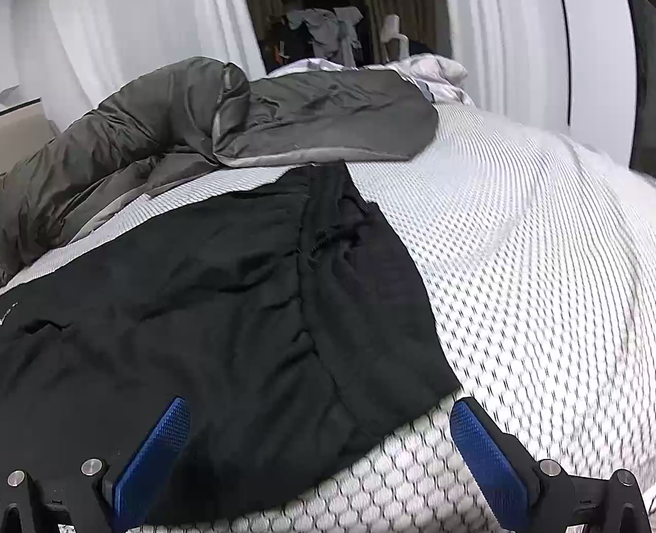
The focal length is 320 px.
measured depth of the spot at column 485, row 75: 1.398 m
farther target (the spot at column 375, row 340, the spot at column 335, row 39): The spot at column 335, row 39
Distance (the spot at column 485, row 75, the spot at column 335, row 39): 2.001 m
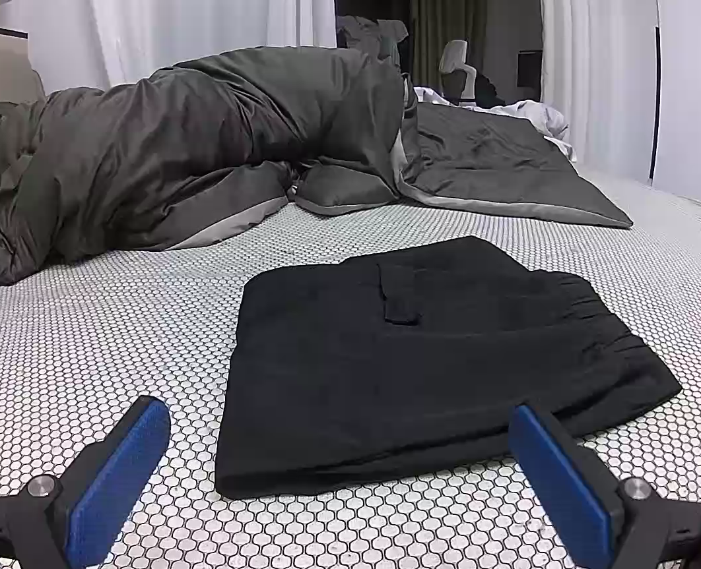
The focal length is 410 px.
measured depth of the spot at column 297, row 53: 0.740 m
farther target (the spot at column 116, row 158, the spot at column 501, row 165): The spot at column 501, row 165
Distance (the spot at column 117, row 213, the spot at column 98, row 349): 0.306 m
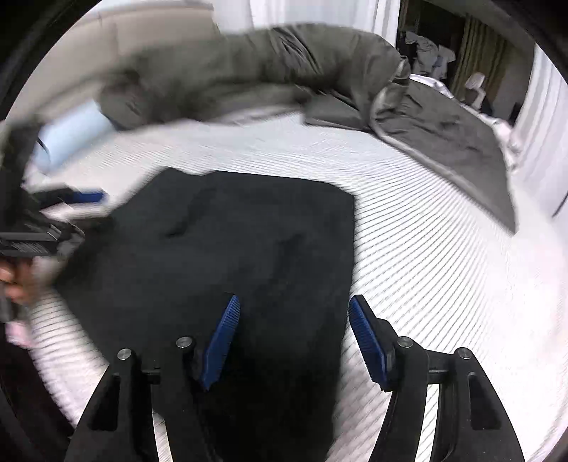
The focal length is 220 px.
measured depth of the spot at column 340, row 184: 0.320 m
farther target (the spot at column 380, row 168, the spot at column 355, row 189): The spot at column 380, row 168
Distance (the spot at column 124, row 141, the spot at column 385, row 256): 0.690 m
